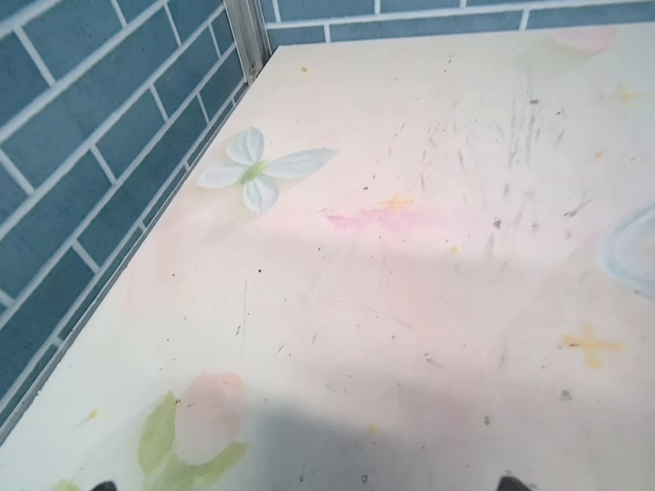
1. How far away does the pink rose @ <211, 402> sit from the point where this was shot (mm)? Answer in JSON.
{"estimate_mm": 205}
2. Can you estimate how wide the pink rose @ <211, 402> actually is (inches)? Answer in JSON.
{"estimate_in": 1.5}
